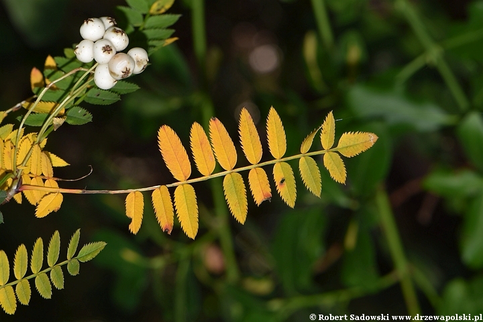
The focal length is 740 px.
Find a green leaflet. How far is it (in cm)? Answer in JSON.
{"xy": [161, 21], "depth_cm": 28.3}
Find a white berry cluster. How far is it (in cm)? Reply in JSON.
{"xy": [109, 51], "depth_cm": 24.2}
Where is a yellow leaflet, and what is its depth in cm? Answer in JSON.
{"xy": [249, 137], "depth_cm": 25.3}
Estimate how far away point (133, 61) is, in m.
0.24
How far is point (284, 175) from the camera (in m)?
0.26
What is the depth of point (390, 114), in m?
0.38
